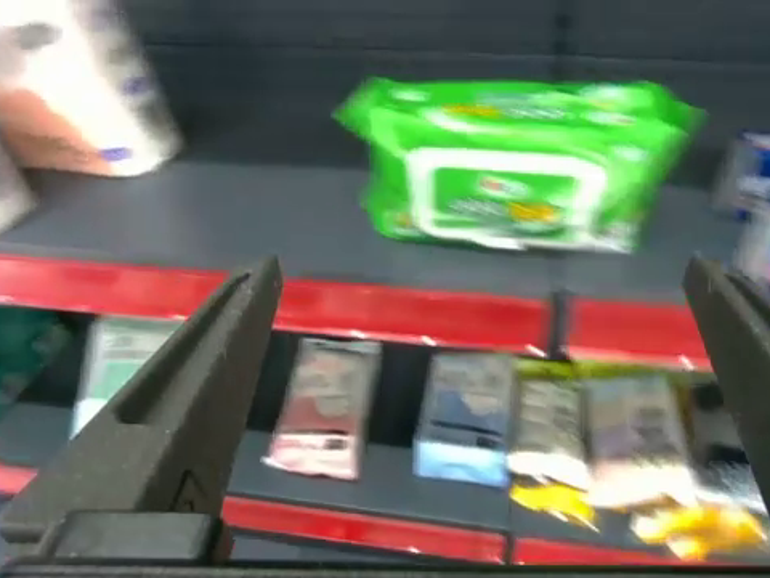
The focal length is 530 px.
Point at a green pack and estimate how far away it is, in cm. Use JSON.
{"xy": [514, 161], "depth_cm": 31.3}
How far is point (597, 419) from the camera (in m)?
0.674
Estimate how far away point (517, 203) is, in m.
0.333
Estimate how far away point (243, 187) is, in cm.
44.7
